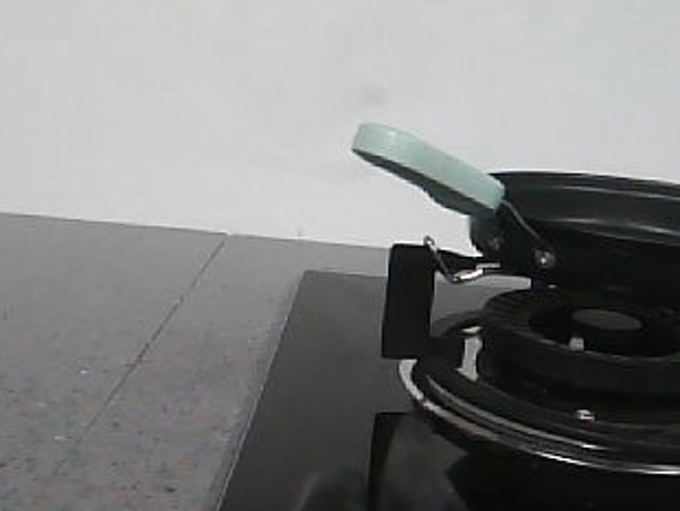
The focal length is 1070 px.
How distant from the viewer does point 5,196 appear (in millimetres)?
754

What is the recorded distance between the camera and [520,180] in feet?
1.74

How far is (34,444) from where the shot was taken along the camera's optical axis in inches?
15.73

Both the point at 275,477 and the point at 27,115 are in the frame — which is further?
the point at 27,115

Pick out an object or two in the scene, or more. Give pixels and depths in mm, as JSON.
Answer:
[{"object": "pale green handle", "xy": [426, 167], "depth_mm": 372}]

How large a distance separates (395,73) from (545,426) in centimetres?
36.9

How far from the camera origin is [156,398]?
1.479ft

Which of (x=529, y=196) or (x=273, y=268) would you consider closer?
(x=529, y=196)

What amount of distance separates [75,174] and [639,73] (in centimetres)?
38.5

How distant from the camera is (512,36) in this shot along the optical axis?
2.329 feet

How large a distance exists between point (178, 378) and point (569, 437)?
0.575 ft

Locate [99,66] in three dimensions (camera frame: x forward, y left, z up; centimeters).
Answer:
(72.6, 15.8, 12.4)

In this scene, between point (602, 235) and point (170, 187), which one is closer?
point (602, 235)

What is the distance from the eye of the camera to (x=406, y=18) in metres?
0.71

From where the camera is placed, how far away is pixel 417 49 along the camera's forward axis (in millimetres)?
715

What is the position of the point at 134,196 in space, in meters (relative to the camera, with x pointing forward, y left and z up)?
(0.750, 0.140, 0.040)

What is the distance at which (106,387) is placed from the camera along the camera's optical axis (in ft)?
1.50

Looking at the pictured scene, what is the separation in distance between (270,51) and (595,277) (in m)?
0.38
